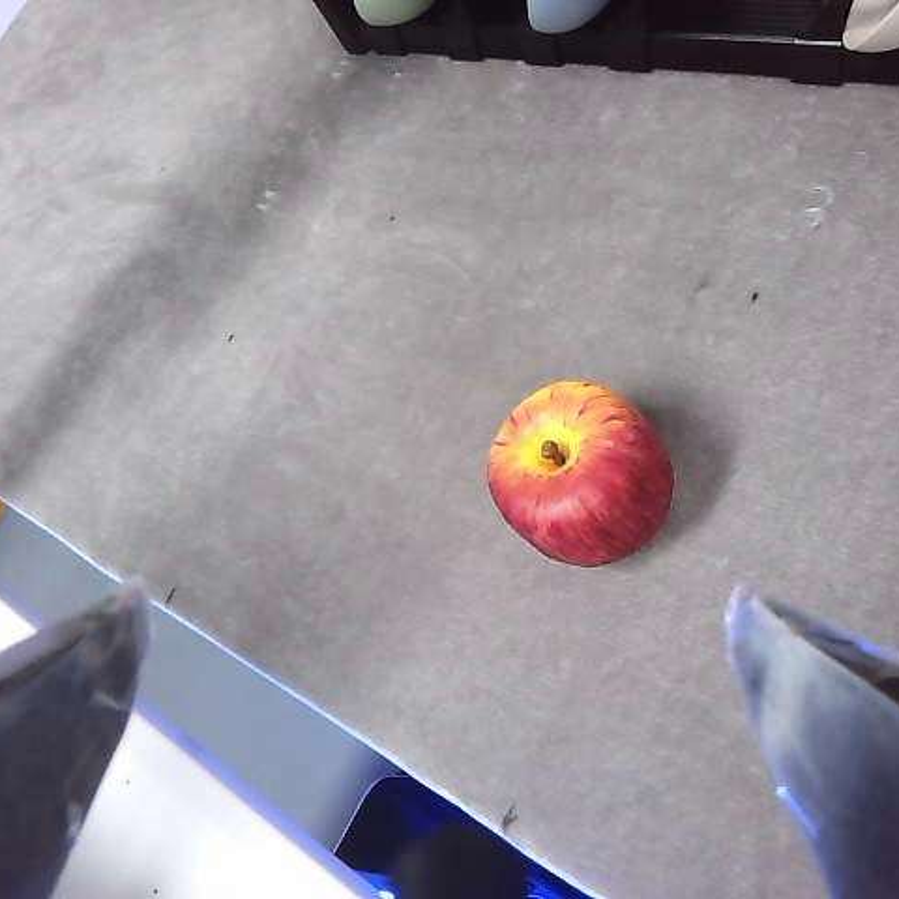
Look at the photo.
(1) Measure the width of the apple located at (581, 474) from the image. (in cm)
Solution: ~7.5cm
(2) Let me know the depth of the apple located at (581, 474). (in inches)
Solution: ~12.5in
